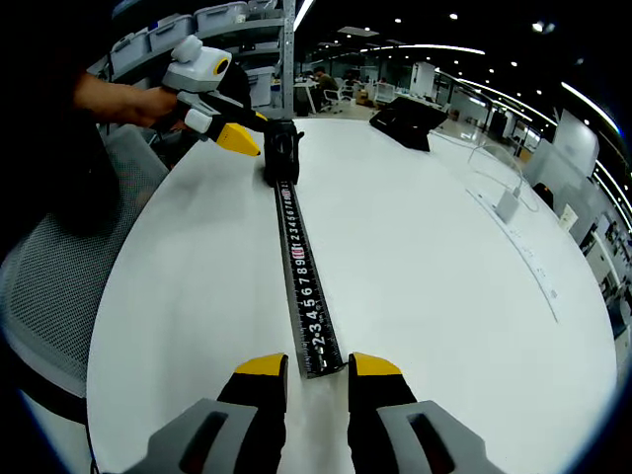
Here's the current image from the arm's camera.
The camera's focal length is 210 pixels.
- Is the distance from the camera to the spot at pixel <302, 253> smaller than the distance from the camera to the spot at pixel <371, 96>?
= Yes.
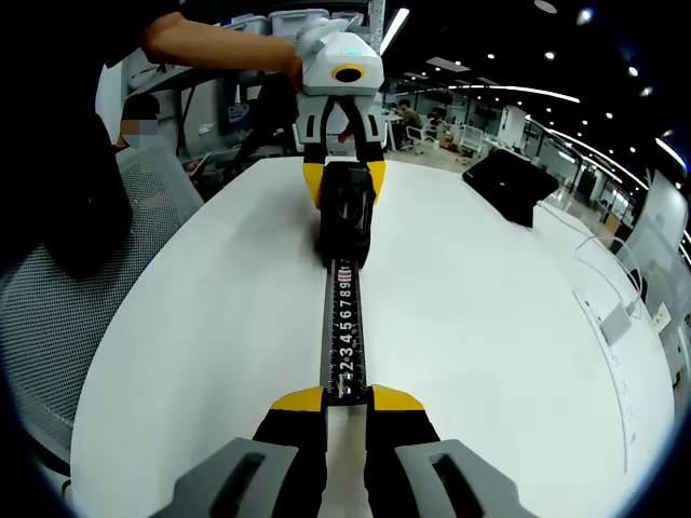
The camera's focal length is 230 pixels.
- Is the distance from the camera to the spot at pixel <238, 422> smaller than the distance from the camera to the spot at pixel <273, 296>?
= Yes.
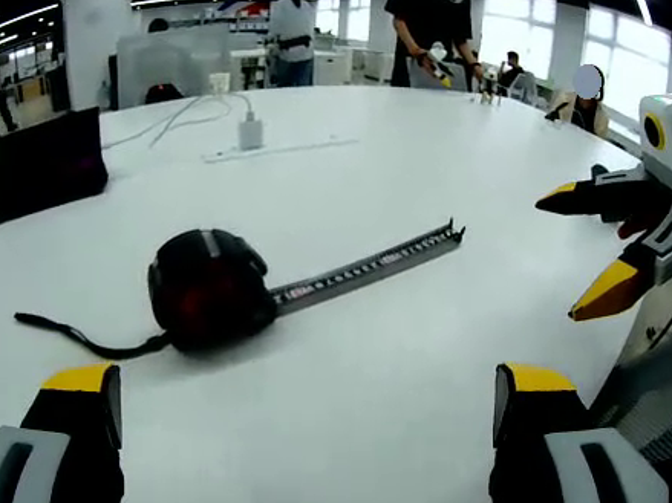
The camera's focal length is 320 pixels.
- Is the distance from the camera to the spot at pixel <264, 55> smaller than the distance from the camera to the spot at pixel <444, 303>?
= No.
